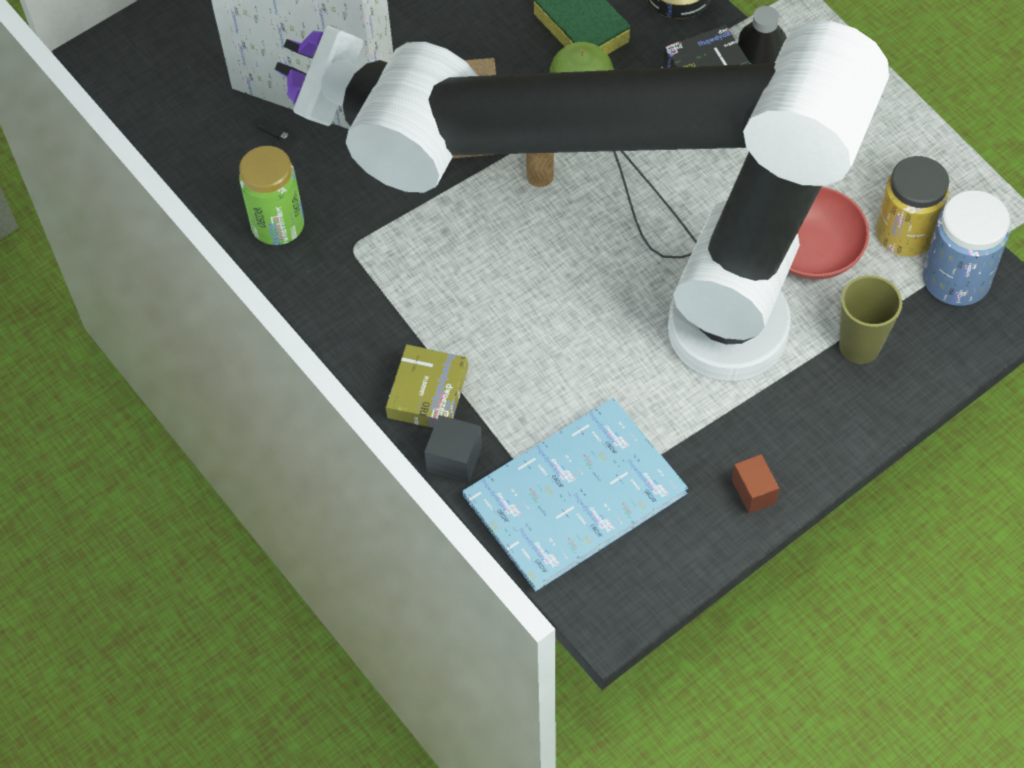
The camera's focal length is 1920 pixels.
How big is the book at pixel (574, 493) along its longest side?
0.20 m
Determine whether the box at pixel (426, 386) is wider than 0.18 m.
no
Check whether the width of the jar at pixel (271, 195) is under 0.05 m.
no
